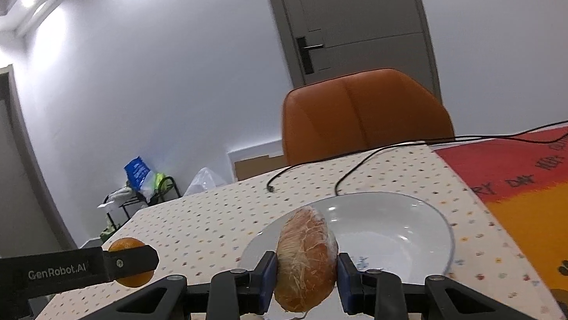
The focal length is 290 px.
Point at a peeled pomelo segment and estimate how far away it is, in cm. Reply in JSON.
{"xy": [305, 260], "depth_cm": 12.2}
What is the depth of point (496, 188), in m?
0.345
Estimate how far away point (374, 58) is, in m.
1.557
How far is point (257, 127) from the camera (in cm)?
176.7
